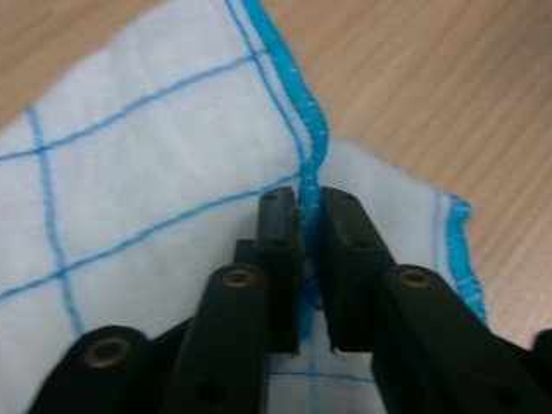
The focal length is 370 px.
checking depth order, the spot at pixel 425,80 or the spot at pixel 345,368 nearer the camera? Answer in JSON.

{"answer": "spot at pixel 345,368"}

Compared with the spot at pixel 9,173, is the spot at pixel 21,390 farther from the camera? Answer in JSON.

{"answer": false}

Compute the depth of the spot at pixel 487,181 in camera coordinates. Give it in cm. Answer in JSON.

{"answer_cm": 12.6}

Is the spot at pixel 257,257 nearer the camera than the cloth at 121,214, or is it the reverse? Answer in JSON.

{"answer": "spot at pixel 257,257"}

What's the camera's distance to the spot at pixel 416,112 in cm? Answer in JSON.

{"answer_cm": 14.0}

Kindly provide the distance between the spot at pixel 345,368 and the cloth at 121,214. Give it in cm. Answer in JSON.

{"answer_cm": 9.0}

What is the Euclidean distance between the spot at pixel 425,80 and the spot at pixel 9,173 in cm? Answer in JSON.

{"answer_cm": 16.7}

